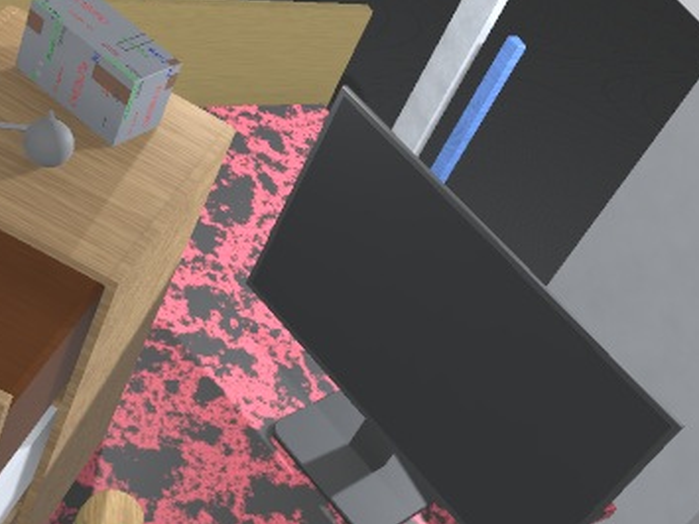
Q: how far is it the monitor at (442, 361) to the ball at (48, 142)
(in metres)
A: ~0.64m
Q: Please give distance of pixel (375, 521) from the box at (97, 64). (in metres)
A: ~0.77m
Q: In this photo, does the box at (97, 64) lie less than 0.4m from the point the shot was taken from? (Y/N)
A: N
Q: Answer this for the image: the ball at (48, 142) closer to the camera than the monitor at (442, 361)? (Y/N)
A: Y
Q: Tell me the distance from the viewpoint to pixel (357, 483). (in metres)
A: ~1.61m
Q: Which is further off, pixel (294, 461) or pixel (113, 497)?
A: pixel (294, 461)
Q: Say the depth of pixel (375, 521). (in metres)
A: ~1.57m
